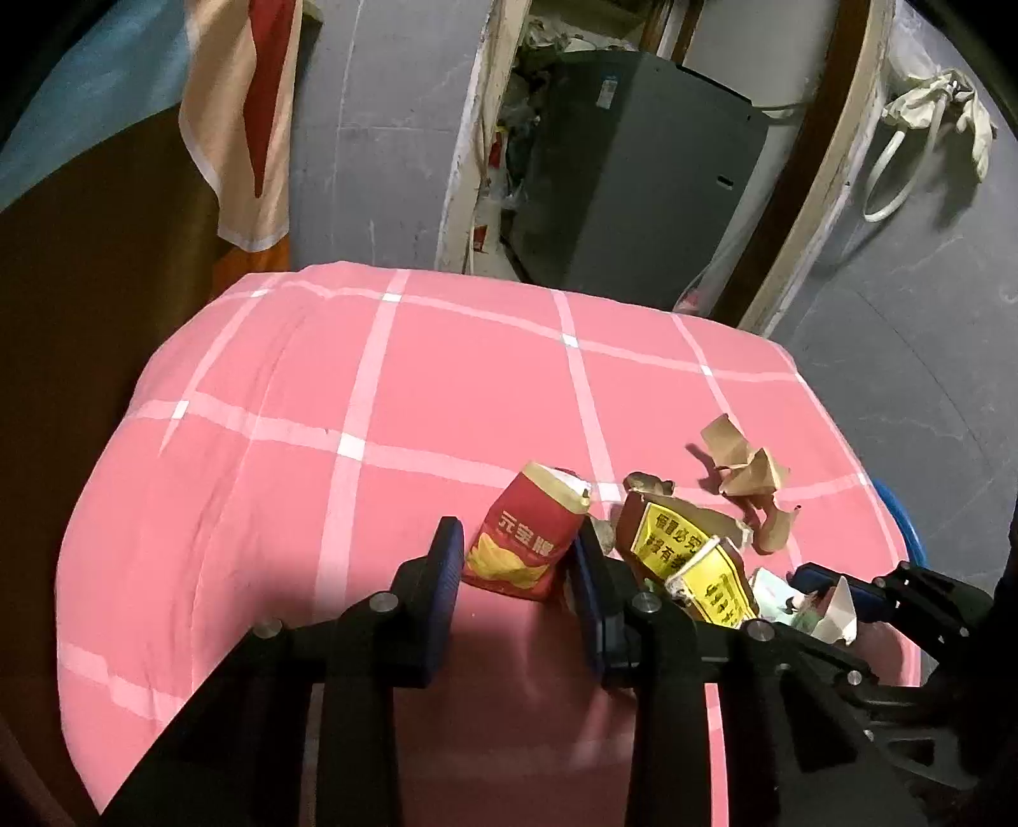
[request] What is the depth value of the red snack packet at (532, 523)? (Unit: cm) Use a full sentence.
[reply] The red snack packet at (532, 523) has a depth from the camera of 10.6 centimeters.
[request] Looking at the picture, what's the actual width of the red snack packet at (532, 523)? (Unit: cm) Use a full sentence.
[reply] A grasp on the red snack packet at (532, 523) requires a jaw opening of about 2.5 centimeters.
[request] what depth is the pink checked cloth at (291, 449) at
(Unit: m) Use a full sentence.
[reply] The pink checked cloth at (291, 449) lies at roughly 0.122 meters from the camera.
